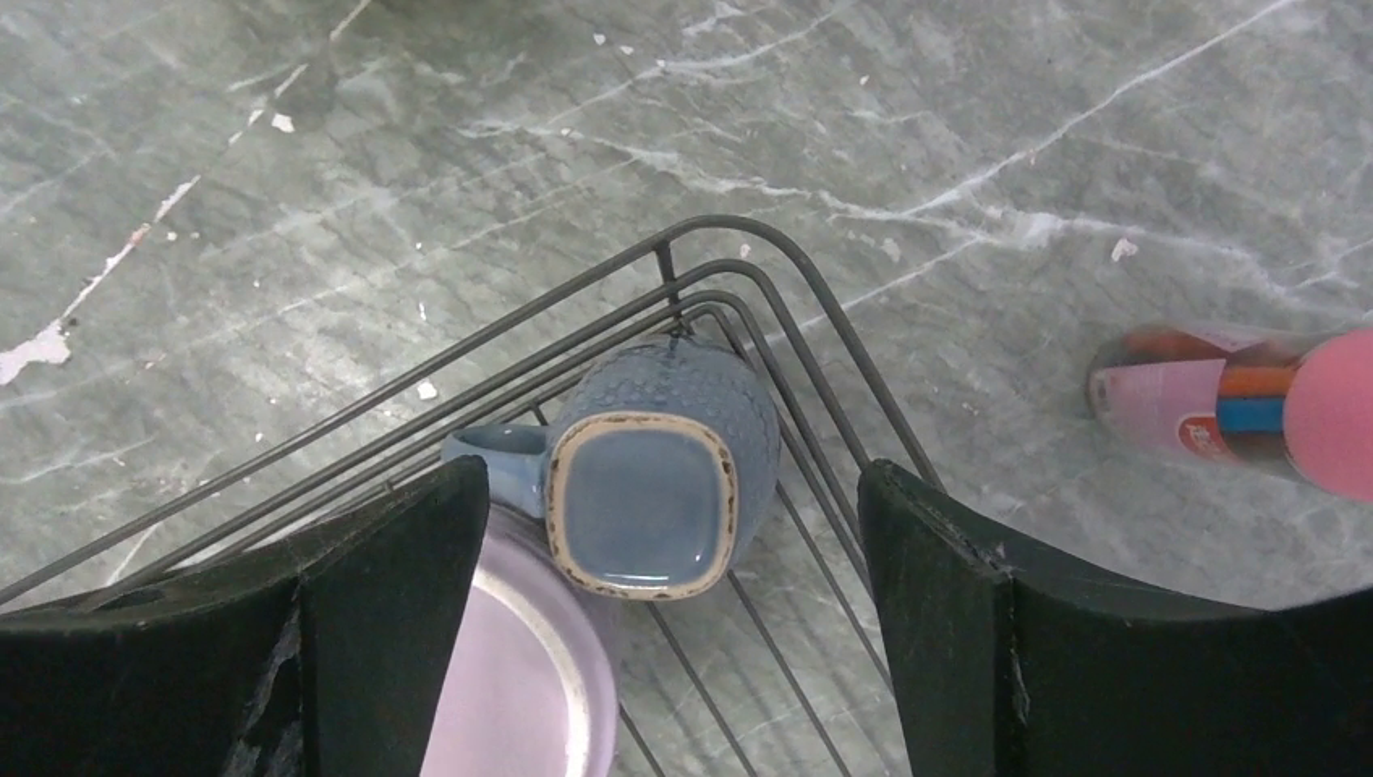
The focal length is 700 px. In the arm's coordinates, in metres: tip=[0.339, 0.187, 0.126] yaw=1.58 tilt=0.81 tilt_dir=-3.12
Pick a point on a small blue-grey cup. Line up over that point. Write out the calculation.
Small blue-grey cup: at (645, 476)
Where the gripper would land: (672, 471)
Gap right in the picture ~ -0.006 m
Gap up in the picture ~ -0.001 m
Picture right, in the arm's axes = (cos(yaw), sin(yaw)) = (cos(1.58), sin(1.58)) = (-0.009, 1.000)
Picture up, in the arm's axes = (-sin(yaw), cos(yaw)) = (-1.000, -0.009)
Move = gap right * picture right + gap up * picture up = -0.006 * (-0.009, 1.000) + (-0.001) * (-1.000, -0.009) = (0.001, -0.006) m
New position = tip + move = (0.339, 0.187) + (0.001, -0.006) = (0.340, 0.181) m
Length of the move = sqrt(0.001**2 + (-0.006)**2) = 0.006 m
Lined up before the move (within 0.02 m)? 0.006 < 0.02, so yes
